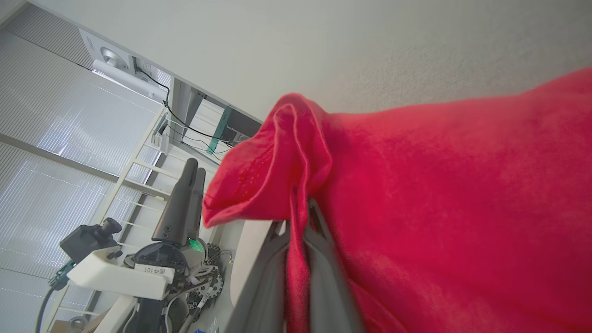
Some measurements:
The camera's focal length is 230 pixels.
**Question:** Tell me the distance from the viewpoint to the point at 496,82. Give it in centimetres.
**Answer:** ~16.0 cm.

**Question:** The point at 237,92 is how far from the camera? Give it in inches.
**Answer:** ~34.2 in.

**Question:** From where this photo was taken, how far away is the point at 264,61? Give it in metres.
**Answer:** ~0.747 m.

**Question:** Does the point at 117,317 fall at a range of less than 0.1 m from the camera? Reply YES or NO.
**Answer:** NO.

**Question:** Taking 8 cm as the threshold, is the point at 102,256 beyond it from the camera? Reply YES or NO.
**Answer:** YES.

